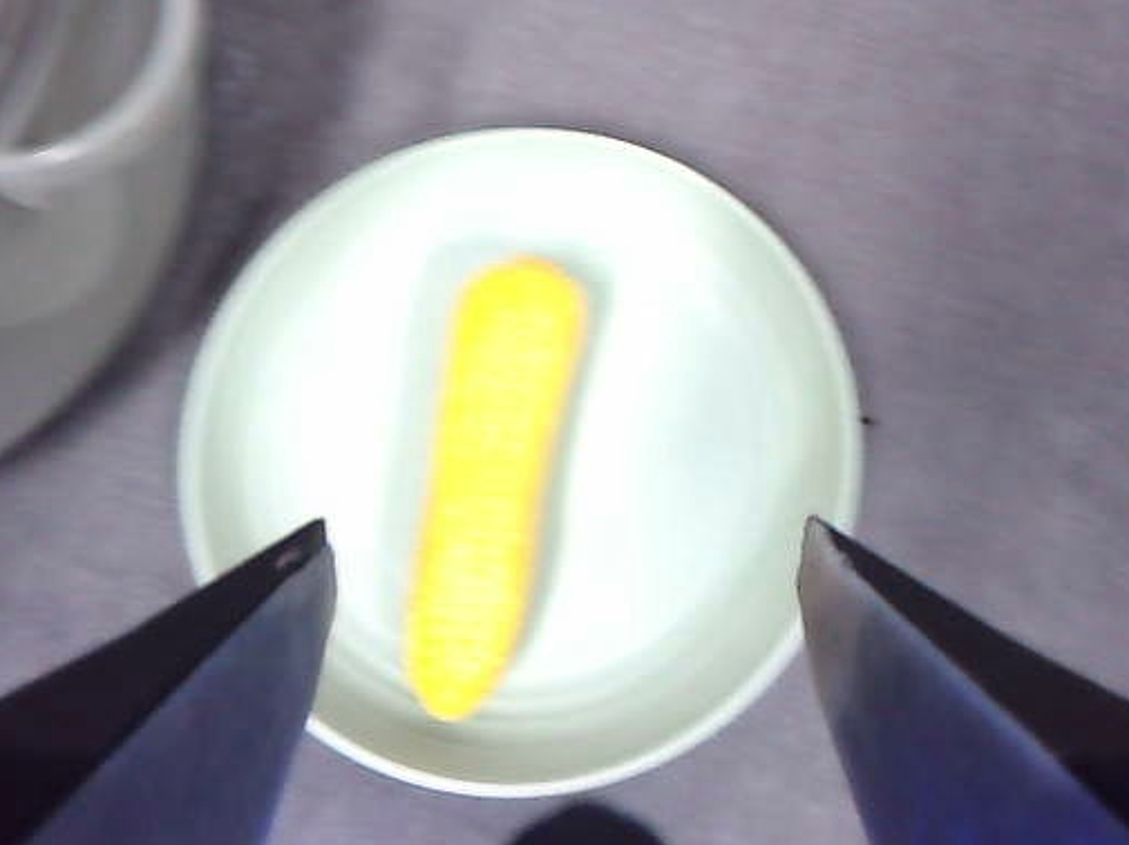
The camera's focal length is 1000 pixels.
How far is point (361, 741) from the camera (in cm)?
28.5
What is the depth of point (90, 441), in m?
0.325
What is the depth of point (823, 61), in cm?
35.8
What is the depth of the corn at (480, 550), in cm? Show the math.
Physical span ≈ 13.4 cm
Edges: (451, 721), (530, 258)
Span in the image = √((530 - 451)² + (721 - 258)²) = 470 px
Distance from the camera = focal length × physical span / span in the image = 1000 × 13.4 / 470 = 28.5 cm
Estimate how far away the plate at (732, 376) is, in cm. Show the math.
Physical span ≈ 19.9 cm
Edges: (327, 192), (726, 726)
Span in the image = √((726 - 327)² + (726 - 192)²) = 667 px
Distance from the camera = focal length × physical span / span in the image = 1000 × 19.9 / 667 = 29.8 cm
